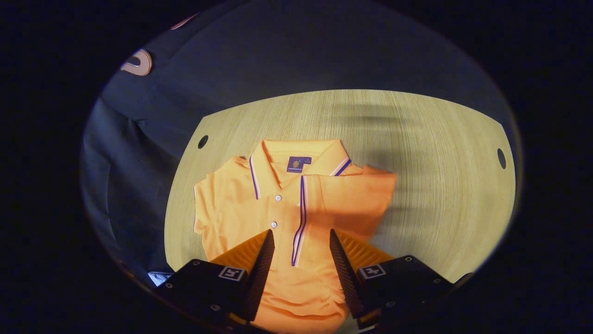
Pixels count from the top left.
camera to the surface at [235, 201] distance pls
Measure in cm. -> 25.2 cm
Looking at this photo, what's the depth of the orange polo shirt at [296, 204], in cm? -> 20.8 cm
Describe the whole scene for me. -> An orange polo shirt with striped trim on its collar lies on a light wood-grain tabletop, with part of it folded over. Two black gripper fingers with orange ribbed parts reach in from the bottom over the shirt. Dark fabric or flooring surrounds the table, and the fisheye view fades to black at the edges.
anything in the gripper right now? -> Nothing visible between the open fingers; they're over the garment, contact unclear.
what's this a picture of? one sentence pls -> A wrist-camera view of an open two-finger gripper over an orange polo shirt on a light wood-grain table.
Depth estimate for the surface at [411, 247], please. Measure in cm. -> 12.8 cm
